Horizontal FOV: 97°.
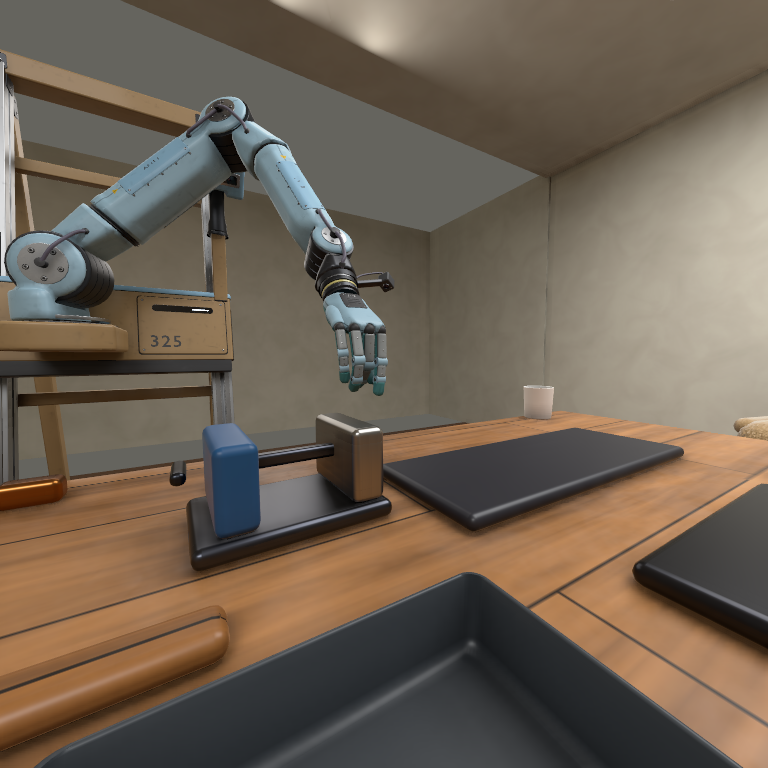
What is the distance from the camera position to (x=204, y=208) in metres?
0.908

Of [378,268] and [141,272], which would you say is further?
[378,268]

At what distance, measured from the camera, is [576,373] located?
3773 mm

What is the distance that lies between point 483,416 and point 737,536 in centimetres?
486.1

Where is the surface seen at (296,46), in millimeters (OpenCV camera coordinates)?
(-589, -2270, 2257)

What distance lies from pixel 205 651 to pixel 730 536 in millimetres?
380

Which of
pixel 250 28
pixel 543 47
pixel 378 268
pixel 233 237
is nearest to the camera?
pixel 250 28

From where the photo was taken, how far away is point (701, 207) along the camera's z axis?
9.198 feet

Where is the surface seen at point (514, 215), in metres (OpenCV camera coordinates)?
(1.690, -2.182, 4.346)

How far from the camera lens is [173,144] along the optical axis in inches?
25.07

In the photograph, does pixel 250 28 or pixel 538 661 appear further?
pixel 250 28

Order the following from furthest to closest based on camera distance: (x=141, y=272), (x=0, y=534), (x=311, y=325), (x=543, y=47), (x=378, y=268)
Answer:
(x=378, y=268)
(x=311, y=325)
(x=141, y=272)
(x=543, y=47)
(x=0, y=534)

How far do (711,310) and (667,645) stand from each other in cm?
371.5

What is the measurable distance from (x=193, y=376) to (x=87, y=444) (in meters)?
1.279

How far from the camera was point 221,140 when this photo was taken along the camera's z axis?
25.53 inches

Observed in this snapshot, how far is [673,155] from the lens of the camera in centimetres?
294.6

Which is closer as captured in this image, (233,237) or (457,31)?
(457,31)

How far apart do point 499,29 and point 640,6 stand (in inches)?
31.83

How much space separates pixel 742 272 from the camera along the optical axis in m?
2.615

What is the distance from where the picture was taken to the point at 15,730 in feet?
0.450

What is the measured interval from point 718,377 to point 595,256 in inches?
62.88

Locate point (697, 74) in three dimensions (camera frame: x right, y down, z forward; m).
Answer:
(2.334, -2.304, 2.498)

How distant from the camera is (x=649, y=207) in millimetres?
3115
